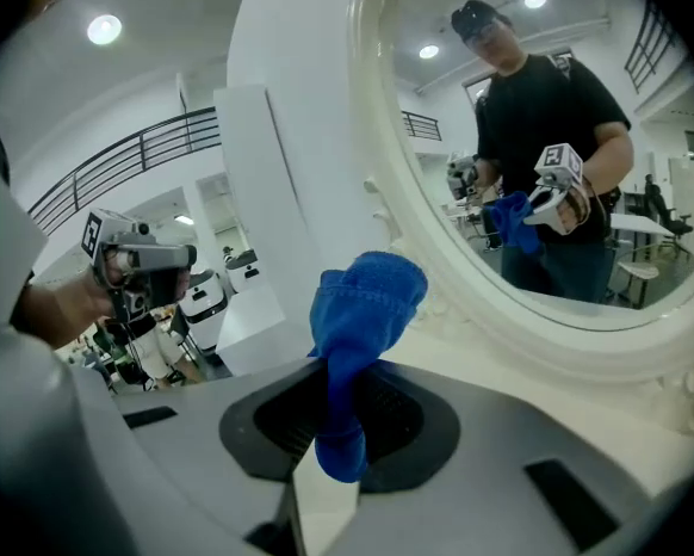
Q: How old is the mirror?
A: The photo can't show how old the mirror is.
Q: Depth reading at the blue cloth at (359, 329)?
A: Around 93 mm.
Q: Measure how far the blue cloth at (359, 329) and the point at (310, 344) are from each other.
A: Around 913 mm.
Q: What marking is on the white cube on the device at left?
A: A black-and-white square marker
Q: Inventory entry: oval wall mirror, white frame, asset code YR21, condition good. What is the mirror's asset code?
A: YR21
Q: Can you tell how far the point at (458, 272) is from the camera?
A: Around 233 mm.
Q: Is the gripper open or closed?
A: It is closed on the item it is holding.
